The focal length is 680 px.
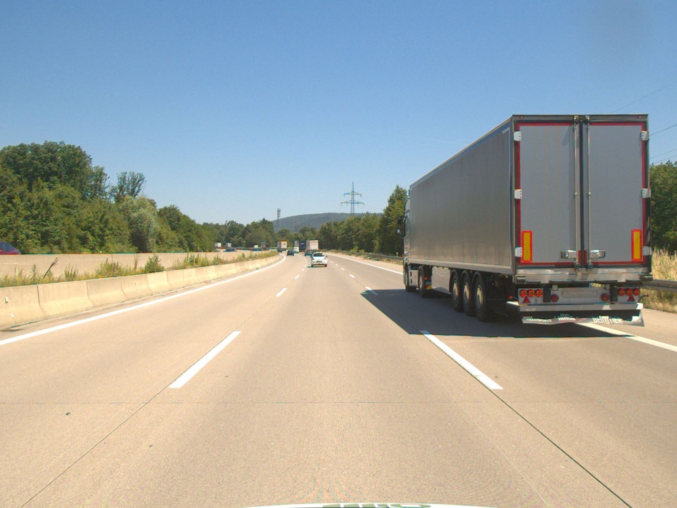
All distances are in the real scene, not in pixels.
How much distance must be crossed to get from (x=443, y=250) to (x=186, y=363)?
11682mm

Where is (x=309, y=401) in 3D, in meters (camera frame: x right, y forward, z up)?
(-0.29, 6.98, -1.43)

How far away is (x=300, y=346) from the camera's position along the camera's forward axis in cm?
1114

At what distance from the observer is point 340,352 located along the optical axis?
10380 millimetres

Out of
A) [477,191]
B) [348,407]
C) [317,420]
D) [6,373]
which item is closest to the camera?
[317,420]

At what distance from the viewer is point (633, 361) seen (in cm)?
947

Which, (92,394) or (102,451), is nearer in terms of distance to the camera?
(102,451)

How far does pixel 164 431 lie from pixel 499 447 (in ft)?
9.08

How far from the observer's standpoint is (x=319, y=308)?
18594 millimetres

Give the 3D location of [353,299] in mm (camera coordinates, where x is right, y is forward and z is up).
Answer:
(502, 21991, -1391)

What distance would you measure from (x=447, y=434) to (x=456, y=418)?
0.70 metres

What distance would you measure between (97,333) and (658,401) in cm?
1009

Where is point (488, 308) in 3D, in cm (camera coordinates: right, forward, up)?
(338, 1542, -117)

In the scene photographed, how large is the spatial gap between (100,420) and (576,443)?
4.08 meters

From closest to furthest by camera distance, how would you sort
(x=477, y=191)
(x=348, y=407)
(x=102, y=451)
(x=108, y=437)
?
(x=102, y=451) < (x=108, y=437) < (x=348, y=407) < (x=477, y=191)

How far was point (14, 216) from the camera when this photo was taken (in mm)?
68615

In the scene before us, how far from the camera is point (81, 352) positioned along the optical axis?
1056 cm

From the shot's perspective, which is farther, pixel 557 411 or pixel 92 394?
pixel 92 394

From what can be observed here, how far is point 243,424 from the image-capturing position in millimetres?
6025

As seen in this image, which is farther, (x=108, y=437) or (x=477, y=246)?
(x=477, y=246)

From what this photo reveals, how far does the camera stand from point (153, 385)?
308 inches

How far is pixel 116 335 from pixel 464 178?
29.4ft

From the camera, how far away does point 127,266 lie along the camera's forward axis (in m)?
29.5
